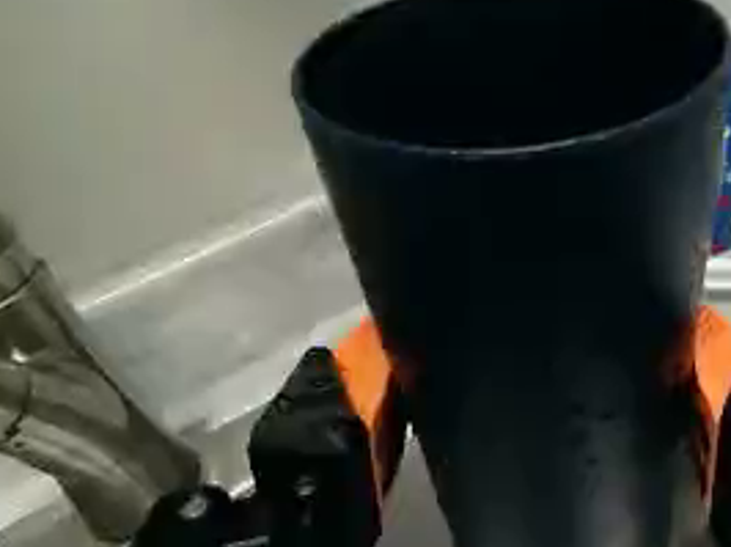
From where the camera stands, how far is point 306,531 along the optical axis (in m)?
0.13

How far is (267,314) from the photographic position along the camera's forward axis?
0.48m

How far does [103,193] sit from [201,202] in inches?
2.07

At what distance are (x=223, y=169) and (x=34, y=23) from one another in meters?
0.12

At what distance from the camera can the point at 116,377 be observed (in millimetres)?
363

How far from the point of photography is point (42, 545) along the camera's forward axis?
16.38 inches

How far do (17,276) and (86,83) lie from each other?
5.15 inches

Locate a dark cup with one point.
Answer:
(529,311)

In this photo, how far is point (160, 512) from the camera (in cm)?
13.7

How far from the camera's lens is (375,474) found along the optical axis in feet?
0.47

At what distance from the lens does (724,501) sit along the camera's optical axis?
0.403 ft

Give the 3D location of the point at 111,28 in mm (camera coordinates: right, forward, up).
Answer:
(-134, 388, 133)

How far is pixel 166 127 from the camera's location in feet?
1.38

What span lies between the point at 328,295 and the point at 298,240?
48 mm

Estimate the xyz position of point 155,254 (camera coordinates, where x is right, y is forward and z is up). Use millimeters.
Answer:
(-124, 452, 14)
